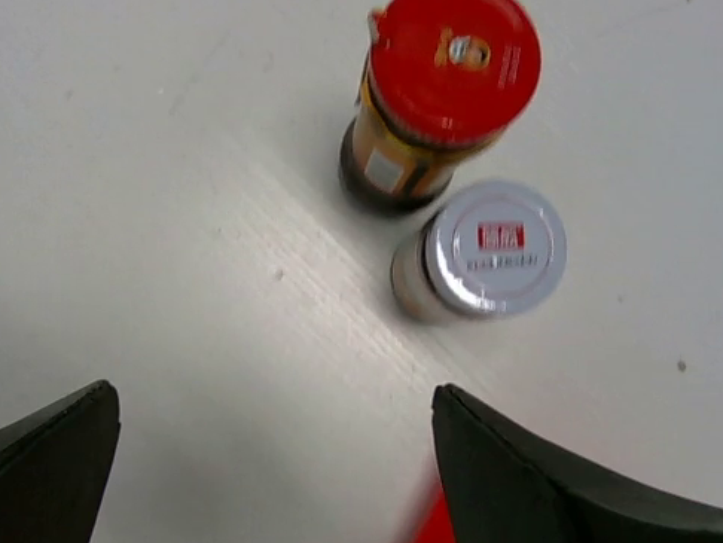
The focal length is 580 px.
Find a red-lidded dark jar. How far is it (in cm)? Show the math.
Pixel: (452, 64)
Edge pixels: (362, 79), (520, 112)
Size in pixels = √((520 - 362)² + (112 - 79)²) = 161 px
Real size ≈ 6.2 cm
Depth = focal length × real size / size in pixels = 580 × 6.2 / 161 = 22.3 cm
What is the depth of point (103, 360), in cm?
34.2
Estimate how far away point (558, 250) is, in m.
0.257
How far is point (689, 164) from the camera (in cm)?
35.9
